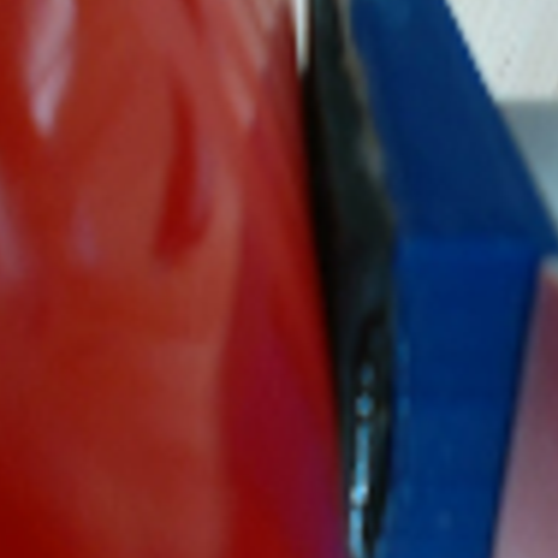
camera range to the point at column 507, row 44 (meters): 0.332
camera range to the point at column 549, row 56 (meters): 0.336
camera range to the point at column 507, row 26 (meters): 0.329
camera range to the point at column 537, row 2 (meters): 0.325
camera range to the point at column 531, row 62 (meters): 0.337
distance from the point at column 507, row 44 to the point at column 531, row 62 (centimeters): 1.4
